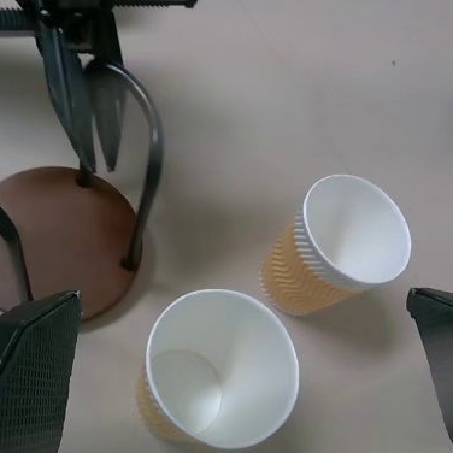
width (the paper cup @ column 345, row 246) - 6.9 centimeters
